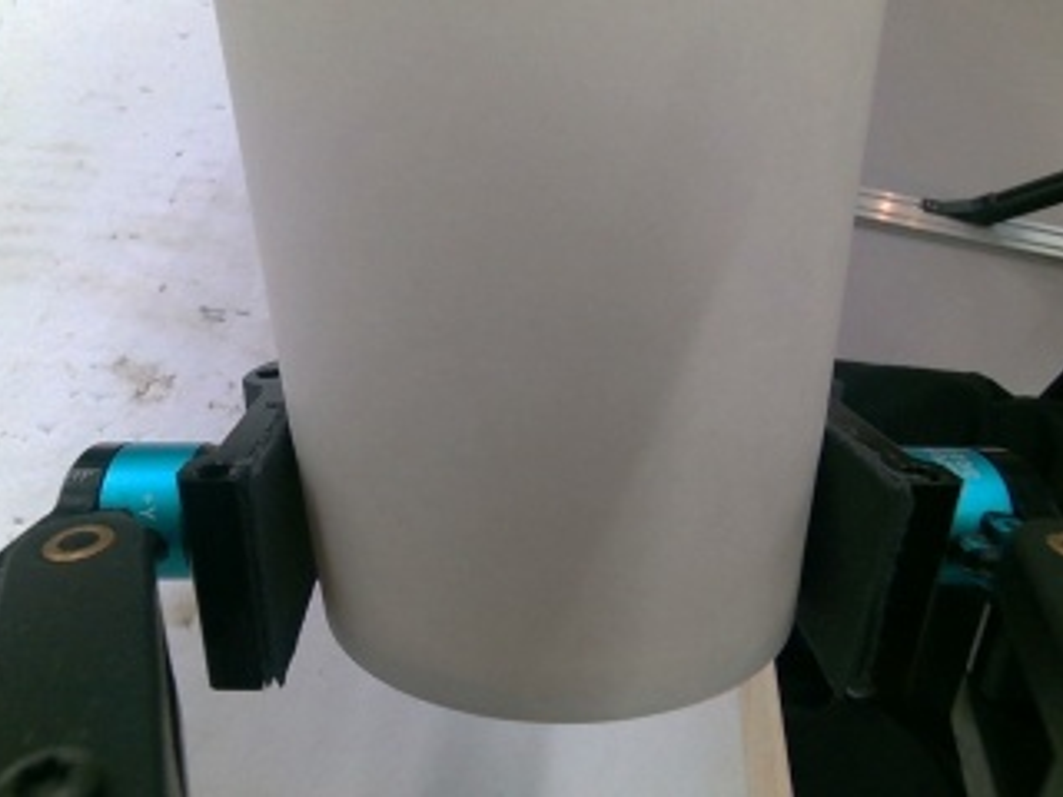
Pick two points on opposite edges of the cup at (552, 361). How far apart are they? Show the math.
Physical span ≈ 5.4 cm
Edges: (280, 361), (832, 361)
Span in pixels = 832 - 280 = 552 px
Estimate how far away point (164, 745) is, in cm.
4.7
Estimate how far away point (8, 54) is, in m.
0.30
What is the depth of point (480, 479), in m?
0.07
